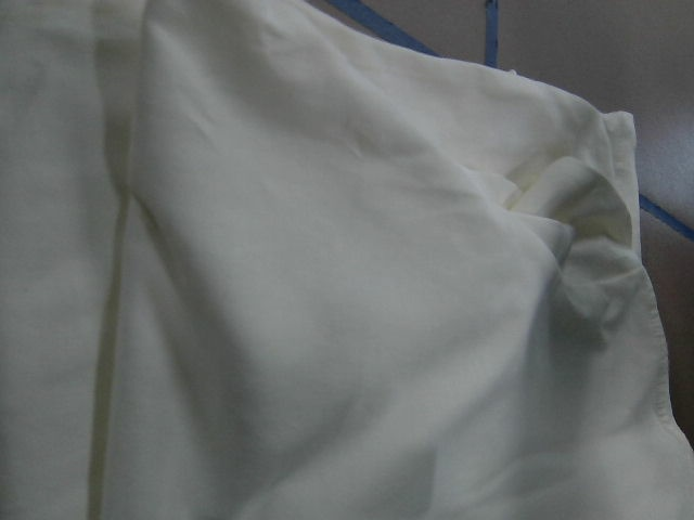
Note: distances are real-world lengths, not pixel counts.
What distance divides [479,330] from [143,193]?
5.26 inches

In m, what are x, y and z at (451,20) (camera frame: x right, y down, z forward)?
(0.051, -0.120, 0.249)

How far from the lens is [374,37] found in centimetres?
21.3

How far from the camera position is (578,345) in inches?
10.58

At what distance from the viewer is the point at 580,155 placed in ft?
0.914

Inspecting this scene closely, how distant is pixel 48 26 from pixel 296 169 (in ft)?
0.258

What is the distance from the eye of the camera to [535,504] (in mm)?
234

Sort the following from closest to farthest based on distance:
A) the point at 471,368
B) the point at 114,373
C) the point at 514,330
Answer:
the point at 114,373 → the point at 471,368 → the point at 514,330

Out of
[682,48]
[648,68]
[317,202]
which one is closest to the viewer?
[317,202]

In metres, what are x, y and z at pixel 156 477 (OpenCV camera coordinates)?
(-0.051, 0.057, 0.134)

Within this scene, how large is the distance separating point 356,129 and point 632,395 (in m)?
0.241

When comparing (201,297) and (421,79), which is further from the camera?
(421,79)

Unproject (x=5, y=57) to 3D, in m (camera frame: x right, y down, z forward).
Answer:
(-0.087, -0.052, 0.128)

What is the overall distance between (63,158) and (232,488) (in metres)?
0.102

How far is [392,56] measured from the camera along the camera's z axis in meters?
0.204

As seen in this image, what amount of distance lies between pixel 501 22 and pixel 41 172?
24.5 cm

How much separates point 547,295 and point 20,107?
22.5cm

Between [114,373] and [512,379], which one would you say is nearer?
[114,373]

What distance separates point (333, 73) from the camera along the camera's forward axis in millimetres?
175

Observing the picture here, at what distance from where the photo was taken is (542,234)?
25.0 centimetres

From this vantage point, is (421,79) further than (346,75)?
Yes

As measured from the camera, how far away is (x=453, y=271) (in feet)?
0.647

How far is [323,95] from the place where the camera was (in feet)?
0.566
